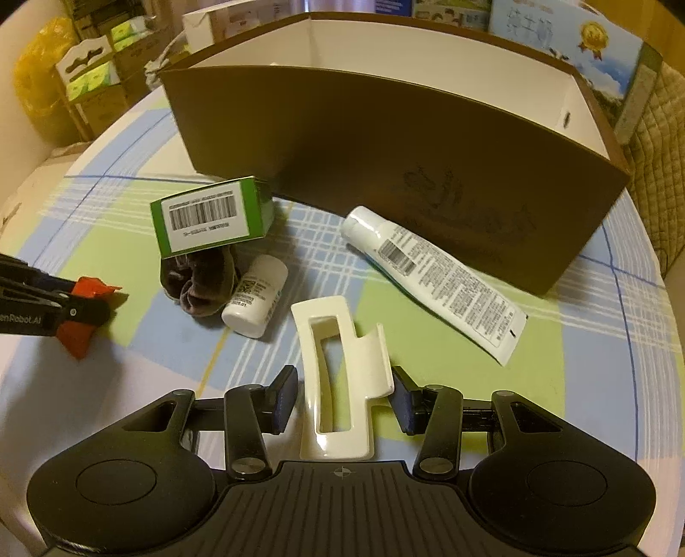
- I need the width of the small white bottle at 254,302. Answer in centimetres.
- Approximately 2.6 cm
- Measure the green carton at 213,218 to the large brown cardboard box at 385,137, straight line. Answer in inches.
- Approximately 4.1 in
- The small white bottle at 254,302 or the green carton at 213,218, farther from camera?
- The small white bottle
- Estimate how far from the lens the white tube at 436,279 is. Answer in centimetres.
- Approximately 20.1 cm
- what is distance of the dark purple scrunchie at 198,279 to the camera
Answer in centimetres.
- Approximately 17.5 cm
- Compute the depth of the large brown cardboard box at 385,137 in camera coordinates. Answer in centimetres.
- Approximately 16.7 cm
